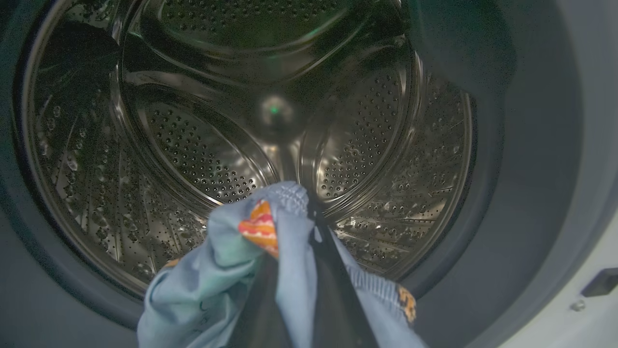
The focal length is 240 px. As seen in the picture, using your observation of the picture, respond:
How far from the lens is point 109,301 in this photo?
18.8cm

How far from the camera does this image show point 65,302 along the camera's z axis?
0.157 metres

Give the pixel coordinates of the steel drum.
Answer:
(203, 145)

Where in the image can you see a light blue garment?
(222, 270)
